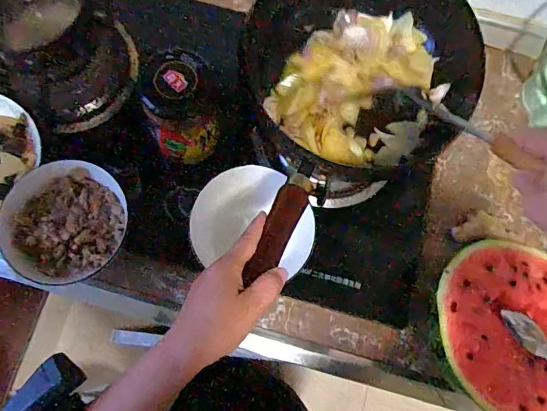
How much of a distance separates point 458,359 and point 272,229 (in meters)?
0.264

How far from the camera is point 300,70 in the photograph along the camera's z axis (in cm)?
54.5

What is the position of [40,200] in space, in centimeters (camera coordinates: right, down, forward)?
(-28.5, -0.6, 49.1)

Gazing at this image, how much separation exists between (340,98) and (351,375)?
36.2 centimetres

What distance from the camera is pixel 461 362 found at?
1.554ft

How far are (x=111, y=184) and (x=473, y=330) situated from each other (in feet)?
1.537

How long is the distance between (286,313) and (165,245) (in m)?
0.185

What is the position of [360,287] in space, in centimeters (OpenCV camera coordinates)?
(11.6, 11.3, 57.9)

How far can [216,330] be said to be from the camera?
0.322 meters

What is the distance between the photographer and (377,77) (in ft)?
1.792

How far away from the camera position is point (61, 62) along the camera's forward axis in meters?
0.573

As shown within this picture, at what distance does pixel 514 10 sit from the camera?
0.646 m

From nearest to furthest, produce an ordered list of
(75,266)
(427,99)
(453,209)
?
1. (75,266)
2. (427,99)
3. (453,209)

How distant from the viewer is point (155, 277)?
21.38 inches

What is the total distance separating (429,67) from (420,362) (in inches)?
15.20

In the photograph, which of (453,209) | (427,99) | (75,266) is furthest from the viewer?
(453,209)

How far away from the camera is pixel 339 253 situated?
0.581 m

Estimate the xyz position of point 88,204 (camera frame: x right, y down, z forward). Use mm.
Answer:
(-236, -1, 515)

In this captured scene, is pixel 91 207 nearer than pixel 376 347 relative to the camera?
Yes

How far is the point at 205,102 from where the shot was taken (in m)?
0.523

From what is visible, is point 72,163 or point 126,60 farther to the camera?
point 126,60

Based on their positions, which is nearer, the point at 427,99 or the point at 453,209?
the point at 427,99

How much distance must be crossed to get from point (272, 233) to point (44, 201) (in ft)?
0.980
